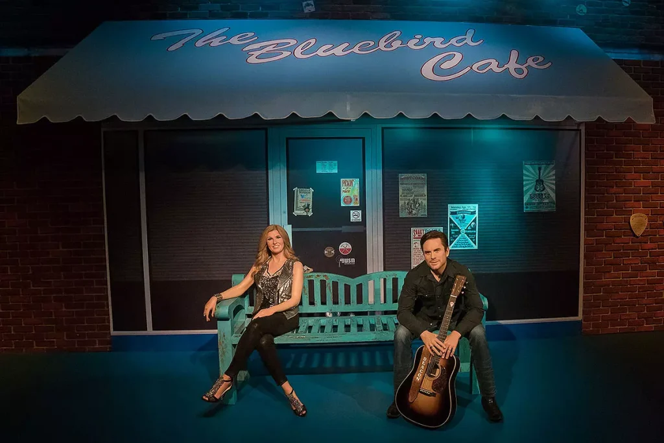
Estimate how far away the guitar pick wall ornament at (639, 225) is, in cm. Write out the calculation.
Edges: (638, 213), (638, 237)
True size ~ 31.4 cm
Size in pixels = 237 - 213 = 24 px
Focal length ~ 390 px
Distance from the camera = focal length * true size / size in pixels = 390 * 31.4 / 24 = 510.2 cm
